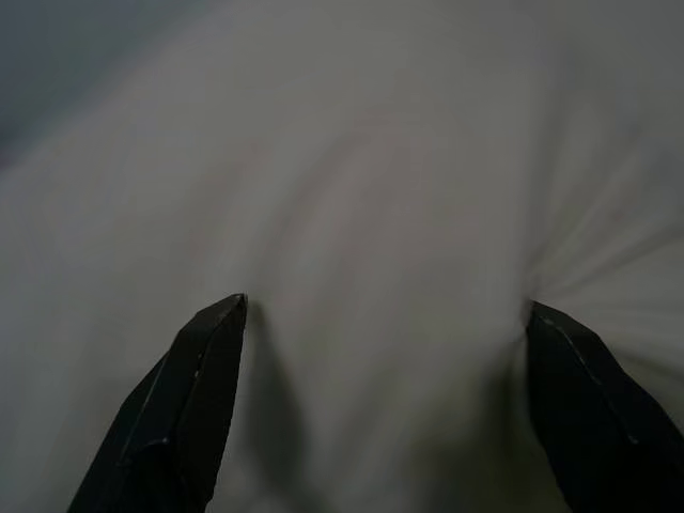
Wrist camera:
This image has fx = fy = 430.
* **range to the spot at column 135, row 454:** 65 millimetres
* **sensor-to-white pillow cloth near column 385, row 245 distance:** 113 millimetres
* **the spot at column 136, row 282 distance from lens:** 124 millimetres
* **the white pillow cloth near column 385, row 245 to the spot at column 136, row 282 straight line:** 72 millimetres
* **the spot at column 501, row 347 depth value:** 104 millimetres
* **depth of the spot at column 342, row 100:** 133 millimetres
